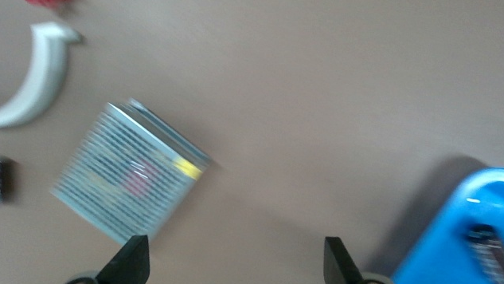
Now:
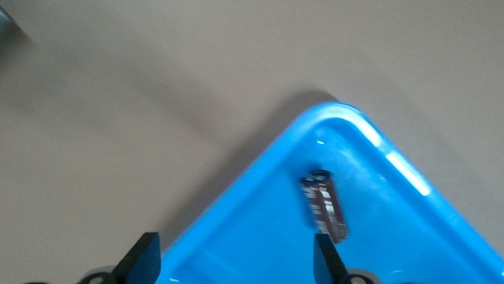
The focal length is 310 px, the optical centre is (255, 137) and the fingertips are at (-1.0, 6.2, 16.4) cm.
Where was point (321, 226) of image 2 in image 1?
[498, 277]
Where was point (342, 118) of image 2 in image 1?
[501, 180]
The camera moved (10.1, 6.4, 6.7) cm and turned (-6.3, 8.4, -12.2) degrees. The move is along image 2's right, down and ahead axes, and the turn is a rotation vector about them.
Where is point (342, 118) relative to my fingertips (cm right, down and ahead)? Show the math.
Same point in image 1: (501, 180)
Lens distortion: small
Corrected for the turn = (501, 180) rotated by (6.3, -8.4, 12.2) degrees = (422, 184)
Disparity in x = 422 - 342 = 80 px
Pixels from centre = 422 - 255 = 167 px
Depth = (focal length · move right - pixels from centre · move ahead) / disparity = (310 · 10.1 - 167 · 6.7) / 80 = (3131 - 1118.9) / 80 = 2012.1 / 80 = 25.2 cm
Right of the camera = (x - centre x) · depth / focal length = (342 - 255) · 25.2 / 310 = 7.1 cm
Down from the camera = (y - centre y) · depth / focal length = (118 - 137) · 25.2 / 310 = -1.5 cm
From the fingertips = (right, down, depth) - fingertips = (7.1, -1.5, 25.2) - (-1.0, 6.2, 16.4) = (8.1, -7.7, 8.8) cm
Between the fingers? no
